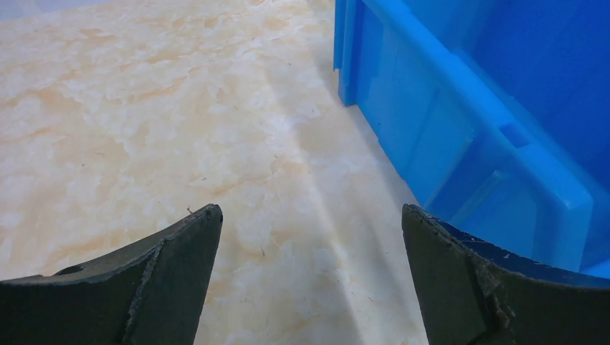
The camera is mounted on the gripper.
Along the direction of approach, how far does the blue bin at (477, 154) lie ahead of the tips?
0.8 cm.
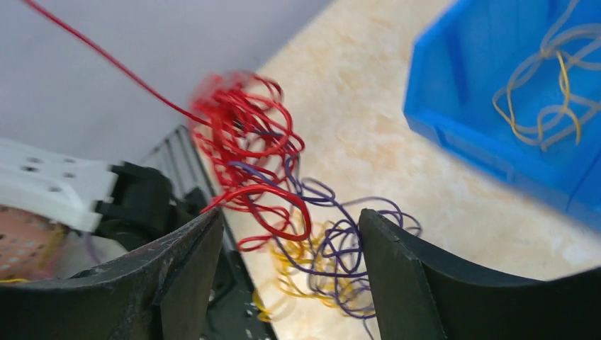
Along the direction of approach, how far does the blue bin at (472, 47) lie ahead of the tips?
19.7 cm.
